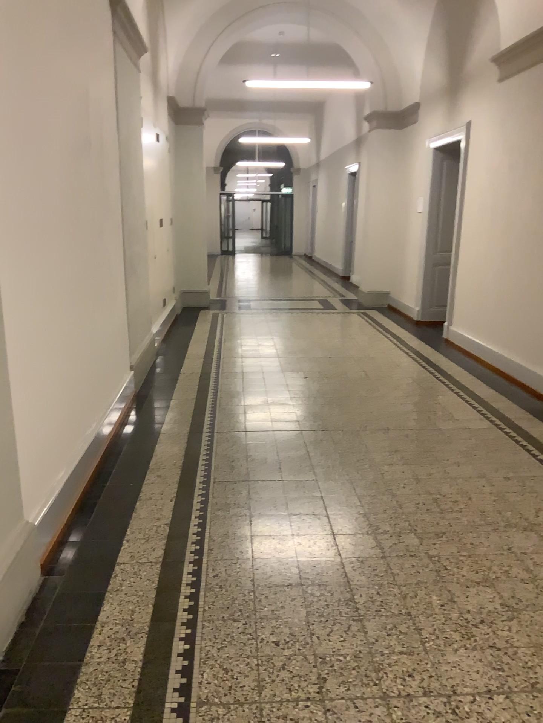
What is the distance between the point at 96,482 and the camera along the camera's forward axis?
11.2ft

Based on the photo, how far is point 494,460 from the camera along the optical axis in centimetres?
375

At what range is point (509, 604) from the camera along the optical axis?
2.39 m

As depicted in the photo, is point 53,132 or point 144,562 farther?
point 53,132

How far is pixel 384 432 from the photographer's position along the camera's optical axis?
4215 mm

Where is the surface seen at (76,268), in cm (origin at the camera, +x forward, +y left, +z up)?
(328, 106, 47)

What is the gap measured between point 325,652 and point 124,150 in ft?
13.2

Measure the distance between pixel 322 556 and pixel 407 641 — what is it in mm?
600

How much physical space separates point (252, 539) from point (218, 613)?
554mm

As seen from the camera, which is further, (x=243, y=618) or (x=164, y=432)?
(x=164, y=432)

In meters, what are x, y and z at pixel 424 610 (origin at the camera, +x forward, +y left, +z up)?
(2.35, -0.60, -1.01)

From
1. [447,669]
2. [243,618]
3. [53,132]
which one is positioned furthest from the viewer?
[53,132]

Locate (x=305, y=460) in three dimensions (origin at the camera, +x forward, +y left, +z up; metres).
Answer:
(3.75, -0.22, -0.67)

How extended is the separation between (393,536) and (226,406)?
6.93 feet

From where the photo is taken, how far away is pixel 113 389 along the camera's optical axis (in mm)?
4344

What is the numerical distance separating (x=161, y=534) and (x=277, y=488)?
758 millimetres

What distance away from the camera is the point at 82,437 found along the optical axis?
134 inches

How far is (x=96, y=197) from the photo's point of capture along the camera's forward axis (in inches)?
147

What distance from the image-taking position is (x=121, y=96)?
15.0 ft

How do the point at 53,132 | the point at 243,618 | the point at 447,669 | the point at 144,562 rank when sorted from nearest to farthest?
the point at 447,669, the point at 243,618, the point at 144,562, the point at 53,132

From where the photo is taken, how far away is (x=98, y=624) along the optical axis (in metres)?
2.23

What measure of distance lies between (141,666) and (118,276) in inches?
121
